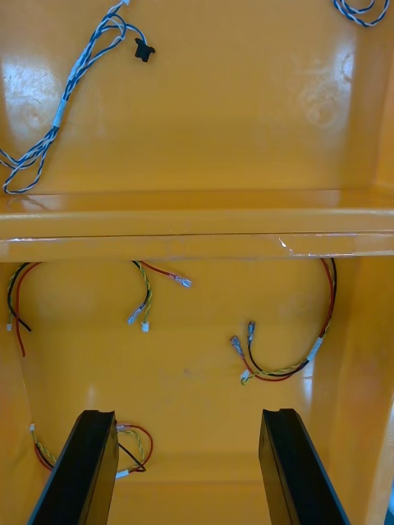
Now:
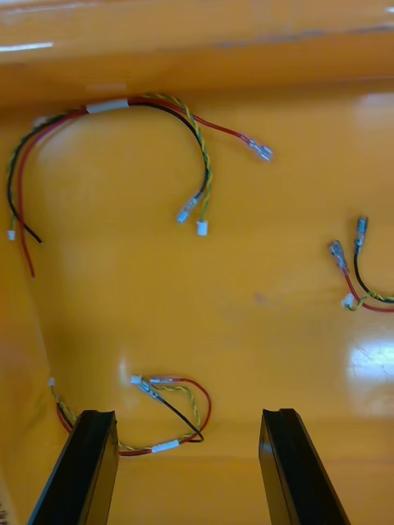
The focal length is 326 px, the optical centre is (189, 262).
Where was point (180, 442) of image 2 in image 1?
[130, 471]
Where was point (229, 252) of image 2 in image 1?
[163, 341]
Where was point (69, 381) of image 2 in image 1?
[46, 427]
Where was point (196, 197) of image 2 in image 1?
[140, 307]
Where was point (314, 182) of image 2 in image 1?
[219, 300]
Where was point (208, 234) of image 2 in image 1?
[149, 330]
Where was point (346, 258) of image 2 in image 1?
[242, 347]
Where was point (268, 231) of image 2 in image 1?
[190, 329]
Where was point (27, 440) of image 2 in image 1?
[13, 475]
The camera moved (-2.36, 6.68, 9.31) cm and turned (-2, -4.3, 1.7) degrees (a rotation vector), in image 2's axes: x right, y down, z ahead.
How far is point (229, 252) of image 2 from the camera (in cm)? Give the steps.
Same point in image 1: (163, 341)
Lens distortion: small
Without the rotation = (163, 341) rotated by (2, 4.3, -1.7) degrees = (190, 329)
Shift in y = 329 - 252 = 77 px
Pixels from centre = 329 - 262 = 67 px
Depth = (focal length * move down - pixels from centre * move ahead) / shift = (326 * 6.68 - 67 * 9.31) / 77 = (2177.68 - 623.77) / 77 = 1553.91 / 77 = 20.2 cm
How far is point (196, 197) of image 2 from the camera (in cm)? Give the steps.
Same point in image 1: (140, 307)
Lens distortion: small
Without the rotation = (140, 307) rotated by (2, 4.3, -1.7) degrees = (166, 296)
Shift in y = 296 - 197 = 99 px
Pixels from centre = 296 - 262 = 34 px
Depth = (focal length * move down - pixels from centre * move ahead) / shift = (326 * 6.68 - 34 * 9.31) / 99 = (2177.68 - 316.54) / 99 = 1861.14 / 99 = 18.8 cm
